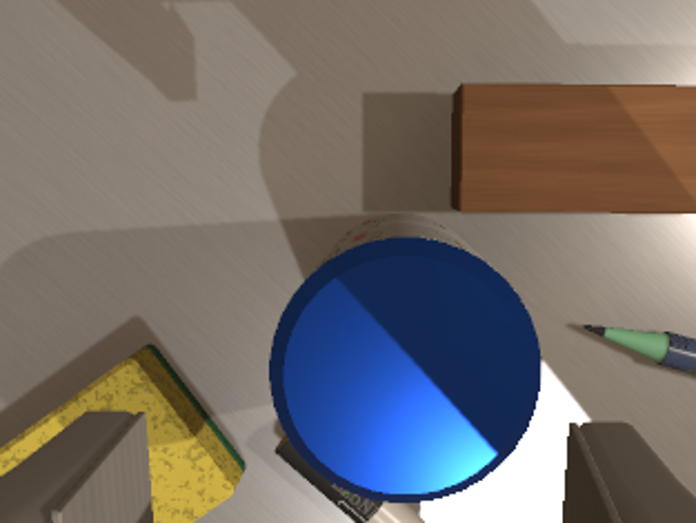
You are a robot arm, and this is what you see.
Question: Give me the range from the camera to the block at (625, 147). Round it. Spell it out.
Answer: Twenty-five centimetres

Question: What's the depth to the battery at (374, 517)? Round it. Spell it out.
Answer: Twenty-nine centimetres

Question: Which has the larger depth value, pixel (285, 497) or the can at (405, 363)?
Answer: Pixel (285, 497)

Question: Tell me how far into the scene pixel (581, 297) sits, measured from the camera. Round it. Spell it out.
Answer: Thirty centimetres

Question: Along the viewing direction, how far away is pixel (465, 352)? Round it. Spell it out.
Answer: Eighteen centimetres

Question: Measure the battery at (374, 517) to pixel (581, 297), straight line. Round it. Spell it out.
Answer: Twelve centimetres

Question: What's the camera depth reading for pixel (388, 415)? Round it. Spell it out.
Answer: Eighteen centimetres

Question: From this vantage point, how far off is pixel (414, 314)? Round it. Spell it out.
Answer: Eighteen centimetres

